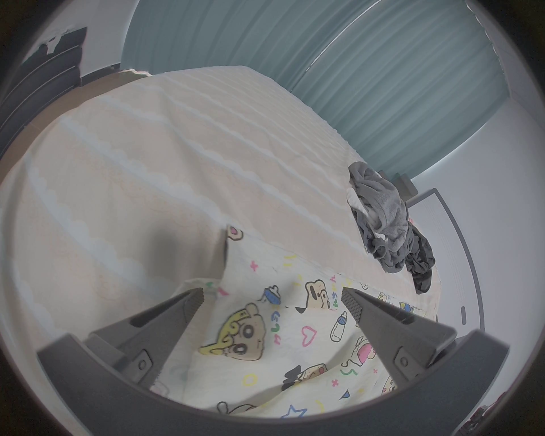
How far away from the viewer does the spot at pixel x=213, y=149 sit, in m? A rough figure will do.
Maybe 0.17 m.
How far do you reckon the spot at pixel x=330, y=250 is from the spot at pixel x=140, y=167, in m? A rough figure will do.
Looks like 0.25 m.
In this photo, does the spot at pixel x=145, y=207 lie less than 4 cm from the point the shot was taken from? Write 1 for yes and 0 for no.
0
